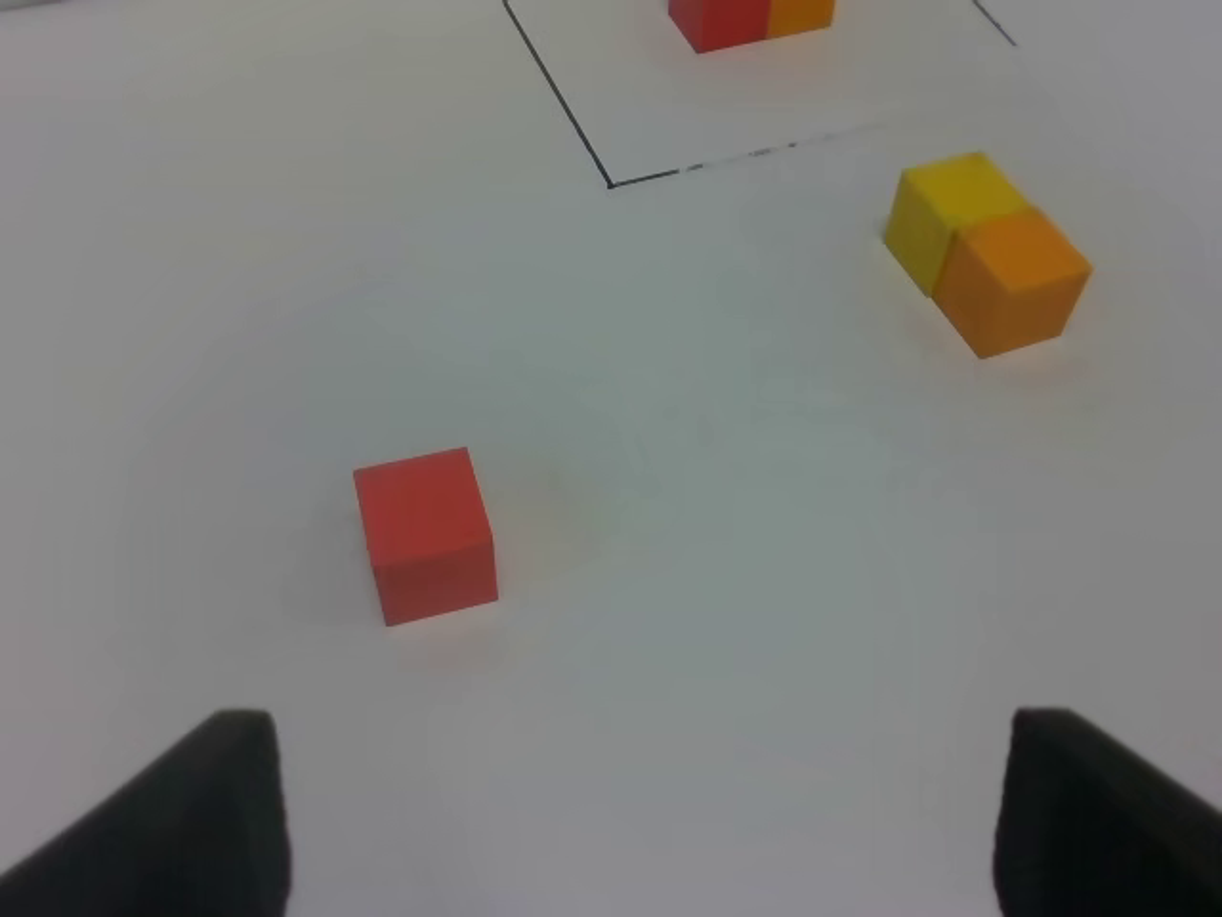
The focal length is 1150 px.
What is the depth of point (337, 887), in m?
0.351
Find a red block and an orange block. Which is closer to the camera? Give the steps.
Red block: pixel (422, 505), depth ≈ 38.7 cm
Orange block: pixel (1012, 285), depth ≈ 45.4 cm
Depths: 38.7 < 45.4
Closer to the camera: red block
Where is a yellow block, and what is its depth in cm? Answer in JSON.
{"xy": [948, 195], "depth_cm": 48.4}
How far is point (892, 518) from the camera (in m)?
0.437
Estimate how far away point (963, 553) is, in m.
0.429
